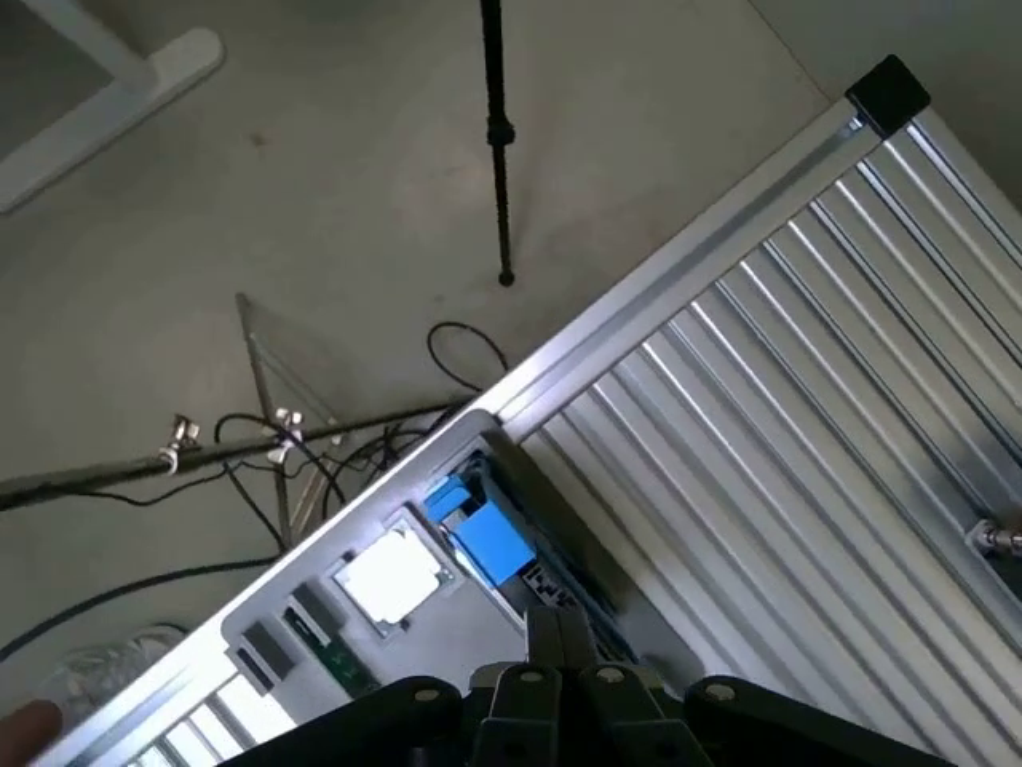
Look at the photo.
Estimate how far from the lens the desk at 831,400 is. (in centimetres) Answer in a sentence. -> The estimated depth of the desk at 831,400 from the camera is 38.6 centimetres.
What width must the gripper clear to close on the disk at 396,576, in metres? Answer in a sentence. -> A gripper closing on the disk at 396,576 needs an opening of about 0.051 metres.
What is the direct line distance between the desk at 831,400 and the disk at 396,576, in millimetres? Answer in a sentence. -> Measured in 3D, the distance from the desk at 831,400 to the disk at 396,576 is 283 millimetres.
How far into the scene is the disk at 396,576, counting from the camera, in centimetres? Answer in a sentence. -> The disk at 396,576 appears at a camera distance of 36.1 centimetres.
